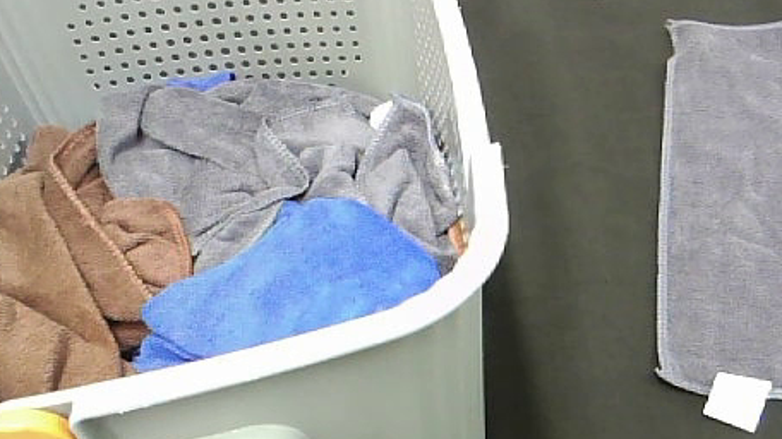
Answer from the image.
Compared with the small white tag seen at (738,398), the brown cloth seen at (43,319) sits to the left in the photo.
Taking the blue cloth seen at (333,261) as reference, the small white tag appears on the right side in the photo.
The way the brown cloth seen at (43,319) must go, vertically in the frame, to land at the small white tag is down.
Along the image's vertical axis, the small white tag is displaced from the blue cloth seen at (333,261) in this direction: down.
